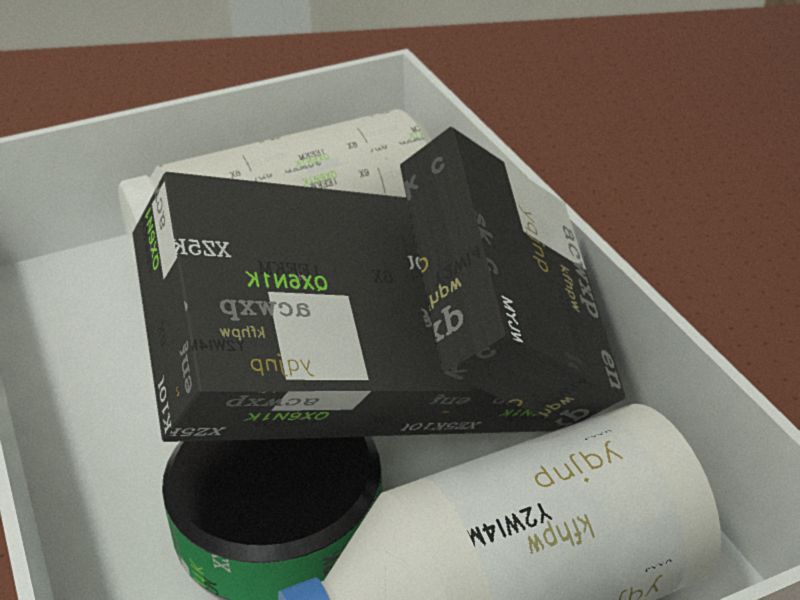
> I'd like the distance from the camera to the box at column 507, row 283. Use a full sentence.
The estimated depth of the box at column 507, row 283 from the camera is 37.1 centimeters.
> Checking: how far is the can at column 267, row 509 from my camera right now? Use a full sentence.
Relative to the camera, the can at column 267, row 509 sits at a depth of 40.1 centimeters.
> Checking: how far is pixel column 217, row 261 from my camera right now? Use a full sentence.
Looking through the camera, pixel column 217, row 261 is about 38.2 centimeters away.
> Find which of pixel column 510, row 33 and pixel column 33, row 513 lies farther from the camera. Use a full sentence.
For pixel column 510, row 33 versus pixel column 33, row 513, the deeper object is pixel column 510, row 33.
> Which is the closer of the two, pixel column 62, row 484 or pixel column 402, row 108? Use a full sentence.
Between pixel column 402, row 108 and pixel column 62, row 484, the nearer to the camera turns out to be pixel column 62, row 484.
> Tell me the distance between the camera and pixel column 363, row 315. Use a full sentence.
The photo places pixel column 363, row 315 at a depth of 40.2 centimeters.
> What's the distance from my viewpoint to pixel column 379, row 224? Use a full sentence.
Measured from the camera, pixel column 379, row 224 is 43.0 centimeters away.
> I need the actual distance from the can at column 267, row 509 to the box at column 507, row 283, not the on-screen one. Use a full sentence.
Going straight from the can at column 267, row 509 to the box at column 507, row 283 covers 12.4 centimeters.
